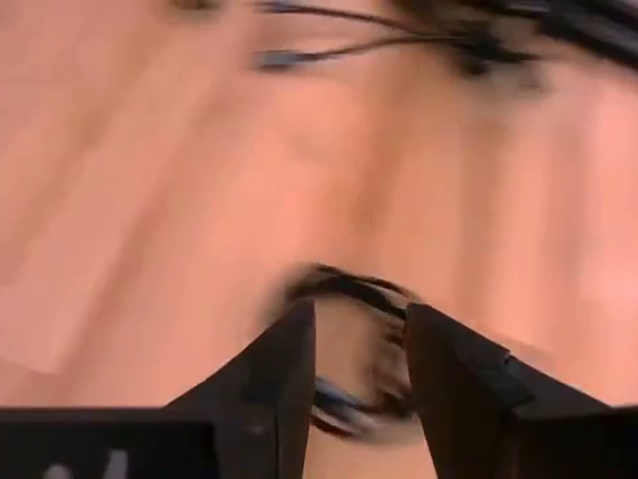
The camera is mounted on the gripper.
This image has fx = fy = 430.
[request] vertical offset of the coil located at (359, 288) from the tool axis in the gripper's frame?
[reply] Shift 64 mm down.
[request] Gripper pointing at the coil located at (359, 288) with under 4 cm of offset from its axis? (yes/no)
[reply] no
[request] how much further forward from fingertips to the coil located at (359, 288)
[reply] The coil located at (359, 288): 142 mm.
